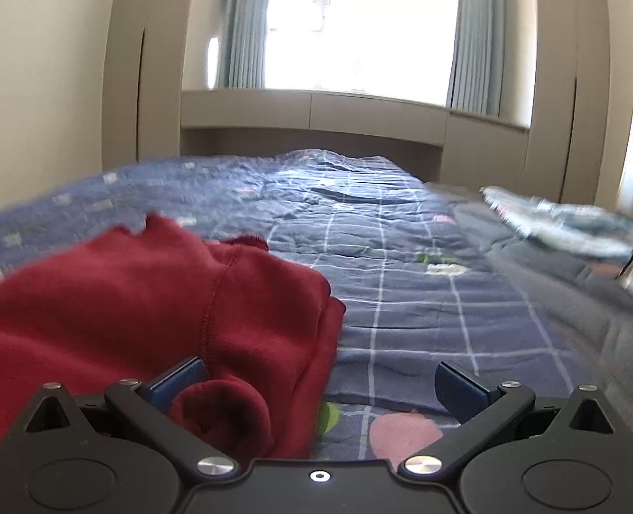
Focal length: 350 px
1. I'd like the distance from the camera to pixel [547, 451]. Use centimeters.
~5.2 cm
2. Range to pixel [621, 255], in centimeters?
~59.6 cm
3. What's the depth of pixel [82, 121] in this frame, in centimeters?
~154.4 cm
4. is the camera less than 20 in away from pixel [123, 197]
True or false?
false
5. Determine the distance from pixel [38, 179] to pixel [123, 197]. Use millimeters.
~1191 mm
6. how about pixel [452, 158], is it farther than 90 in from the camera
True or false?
false
